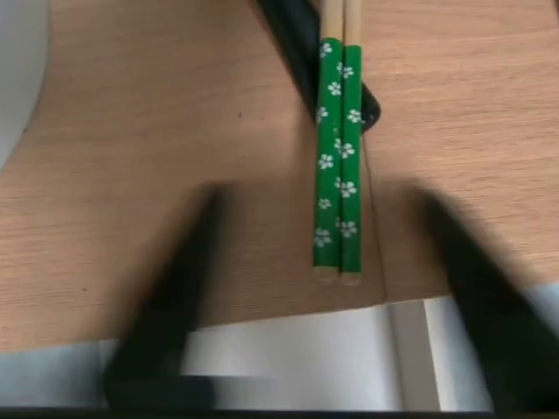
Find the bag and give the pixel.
No bag visible
Range to the spot at [441, 198]? Say it as you would aloud.
Thirteen centimetres
I want to know how far the chopsticks @ [338, 163] is from the camera. Say it as you would aloud.
Twelve centimetres
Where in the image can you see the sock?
Can't see any sock
